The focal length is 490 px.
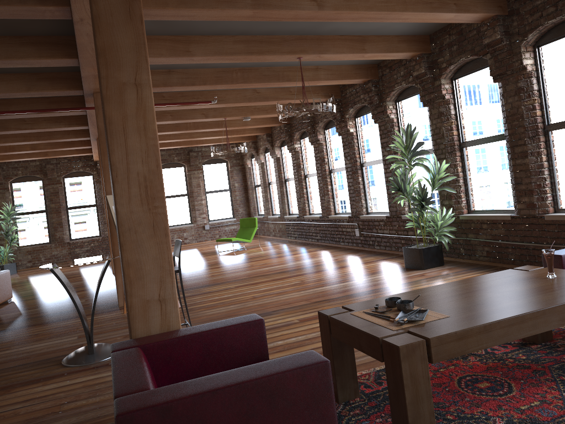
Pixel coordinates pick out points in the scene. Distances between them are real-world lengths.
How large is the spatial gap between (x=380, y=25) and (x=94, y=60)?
12.1 ft

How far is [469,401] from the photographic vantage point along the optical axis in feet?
9.04

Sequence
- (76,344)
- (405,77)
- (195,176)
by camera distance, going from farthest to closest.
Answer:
(195,176) → (405,77) → (76,344)

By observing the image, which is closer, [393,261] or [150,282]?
[150,282]

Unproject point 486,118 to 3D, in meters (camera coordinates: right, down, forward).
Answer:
(2.80, -0.97, 6.72)

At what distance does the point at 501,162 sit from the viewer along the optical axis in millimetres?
6519

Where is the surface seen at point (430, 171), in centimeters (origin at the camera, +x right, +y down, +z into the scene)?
(207, -25, 686)

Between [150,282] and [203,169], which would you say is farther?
[203,169]

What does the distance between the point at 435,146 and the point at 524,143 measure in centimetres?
166

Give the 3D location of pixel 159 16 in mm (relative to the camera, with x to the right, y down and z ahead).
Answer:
(-1166, -1638, 4642)

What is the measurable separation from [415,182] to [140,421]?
248 inches

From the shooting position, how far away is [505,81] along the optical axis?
240 inches

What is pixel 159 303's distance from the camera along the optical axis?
289 centimetres

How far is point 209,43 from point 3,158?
31.4ft

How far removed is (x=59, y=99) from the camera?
8170 mm

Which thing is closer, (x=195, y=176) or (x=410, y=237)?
(x=410, y=237)

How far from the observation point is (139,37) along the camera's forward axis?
9.62 ft

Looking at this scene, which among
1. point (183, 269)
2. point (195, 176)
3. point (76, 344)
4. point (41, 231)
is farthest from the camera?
point (195, 176)

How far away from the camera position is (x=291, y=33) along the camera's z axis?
6436mm

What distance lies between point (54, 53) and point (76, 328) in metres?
3.25

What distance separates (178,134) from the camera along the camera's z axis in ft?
43.3

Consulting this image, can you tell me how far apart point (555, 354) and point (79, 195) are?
14851 millimetres

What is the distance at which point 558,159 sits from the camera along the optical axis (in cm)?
572
